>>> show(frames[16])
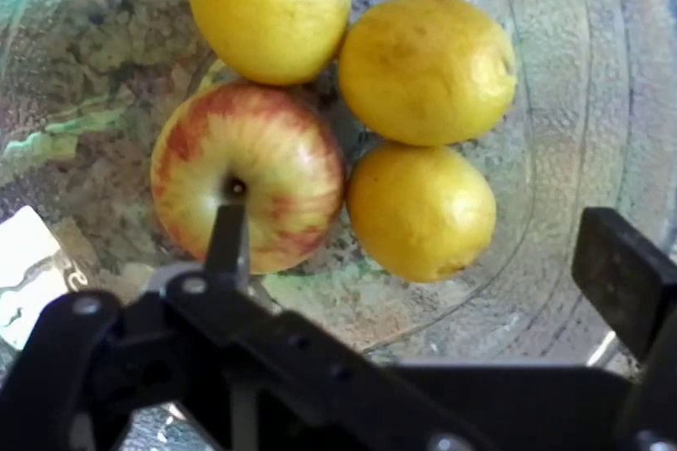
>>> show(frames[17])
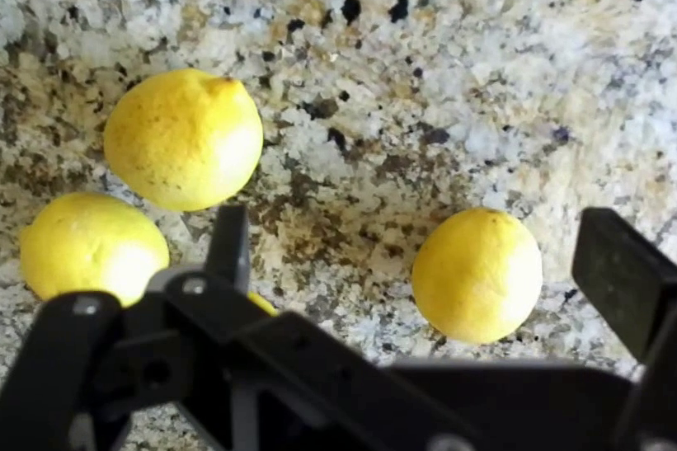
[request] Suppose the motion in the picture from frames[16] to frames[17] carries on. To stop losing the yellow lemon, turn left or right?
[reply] left
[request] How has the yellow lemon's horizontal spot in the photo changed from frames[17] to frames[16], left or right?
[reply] right
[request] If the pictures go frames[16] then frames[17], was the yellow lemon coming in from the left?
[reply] no
